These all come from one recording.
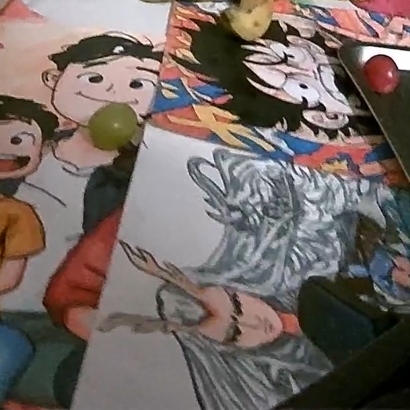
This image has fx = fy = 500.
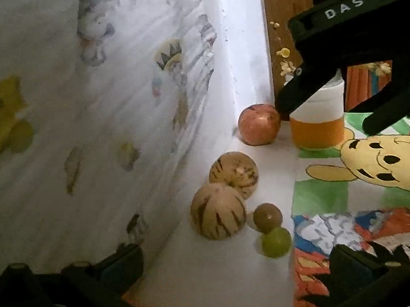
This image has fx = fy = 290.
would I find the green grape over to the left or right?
Right

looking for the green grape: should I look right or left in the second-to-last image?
Left

